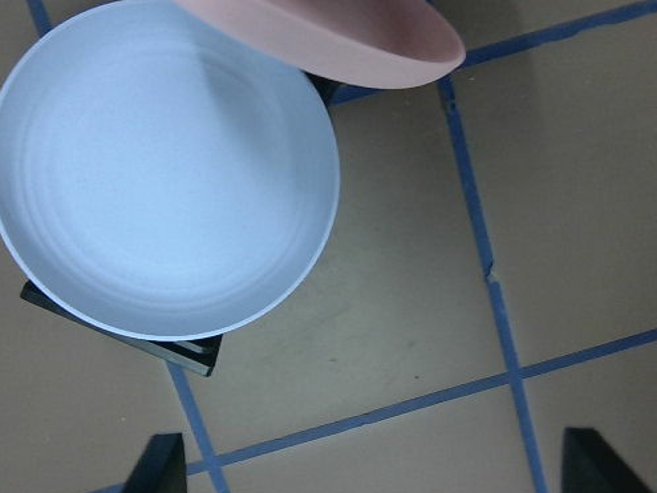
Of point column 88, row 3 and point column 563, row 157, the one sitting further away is point column 563, row 157.
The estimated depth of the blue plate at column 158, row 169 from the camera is 0.393 m.
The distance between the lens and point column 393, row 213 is 0.437 m.
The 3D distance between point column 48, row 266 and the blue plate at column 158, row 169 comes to 0.089 m.
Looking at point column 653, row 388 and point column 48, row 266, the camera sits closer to point column 48, row 266.
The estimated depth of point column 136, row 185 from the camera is 0.393 m.
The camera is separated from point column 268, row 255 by 0.395 m.
